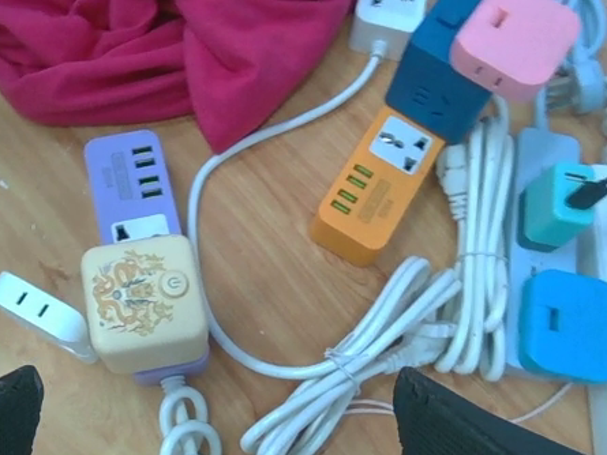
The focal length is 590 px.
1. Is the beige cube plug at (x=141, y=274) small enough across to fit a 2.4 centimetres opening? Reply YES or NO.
NO
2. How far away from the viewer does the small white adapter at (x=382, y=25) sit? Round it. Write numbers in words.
forty-two centimetres
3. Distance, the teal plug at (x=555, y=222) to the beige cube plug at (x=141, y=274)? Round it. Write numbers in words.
twenty-four centimetres
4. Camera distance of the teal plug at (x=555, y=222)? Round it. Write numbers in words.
thirty-four centimetres
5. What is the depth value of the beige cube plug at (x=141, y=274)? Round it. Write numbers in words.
twenty-nine centimetres
